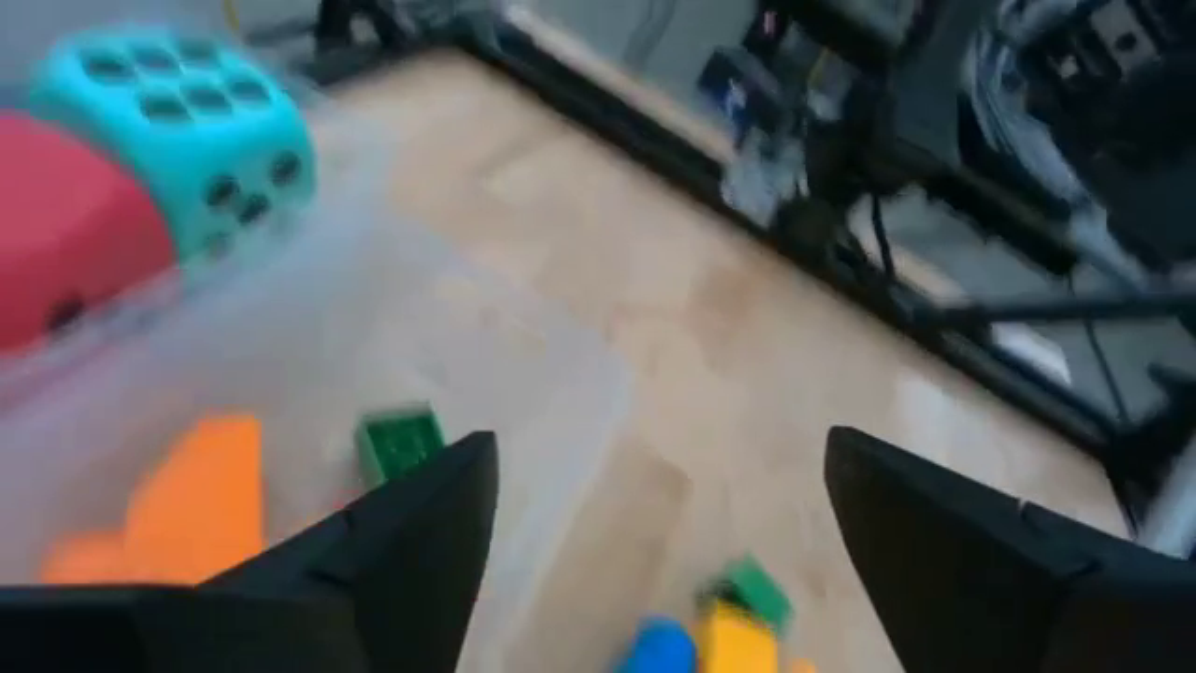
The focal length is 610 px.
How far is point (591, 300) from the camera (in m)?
0.403
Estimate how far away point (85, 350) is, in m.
0.180
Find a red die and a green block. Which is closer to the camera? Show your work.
Red die: pixel (85, 240), depth ≈ 19.4 cm
Green block: pixel (397, 438), depth ≈ 24.8 cm
Compare the depths: 19.4 < 24.8
Closer: red die
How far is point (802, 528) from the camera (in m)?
0.351
